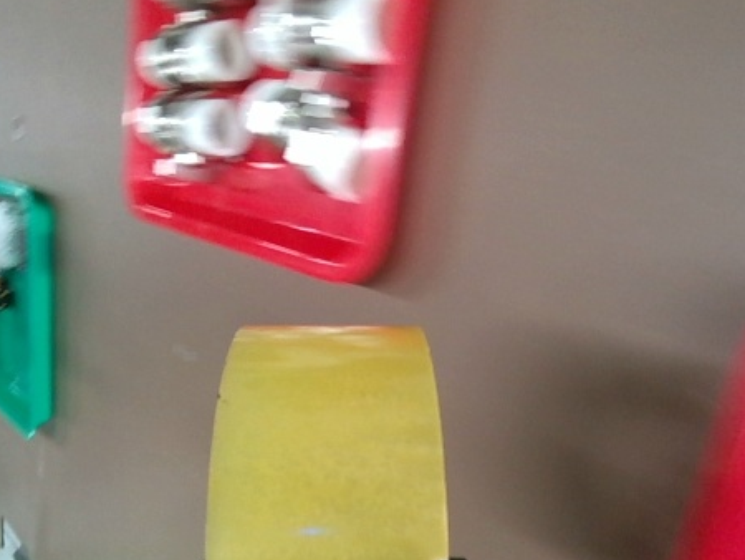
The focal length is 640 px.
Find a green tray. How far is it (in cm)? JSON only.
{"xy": [12, 340], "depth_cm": 94.4}
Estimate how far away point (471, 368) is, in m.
0.381
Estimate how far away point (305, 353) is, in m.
0.153
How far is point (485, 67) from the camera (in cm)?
35.2
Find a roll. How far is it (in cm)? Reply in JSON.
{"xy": [325, 506], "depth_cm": 13.1}
